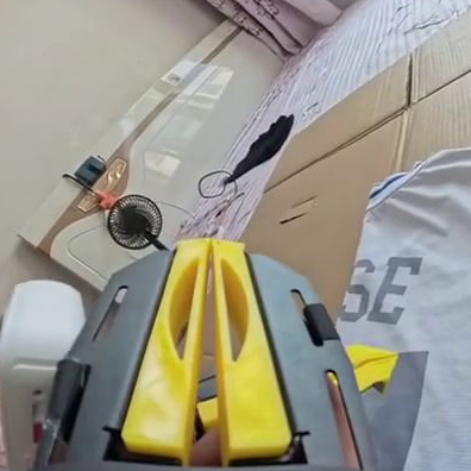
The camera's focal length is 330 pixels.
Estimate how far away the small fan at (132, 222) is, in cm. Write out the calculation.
Real size ≈ 24.2 cm
Edges: (107, 222), (162, 222)
Size in the image = 162 − 107 = 55 px
Distance from the camera = focal length × real size ÷ size in the image = 330 × 24.2 ÷ 55 = 145.2 cm
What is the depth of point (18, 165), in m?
1.81
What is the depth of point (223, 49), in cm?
256.3
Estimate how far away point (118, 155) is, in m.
1.96
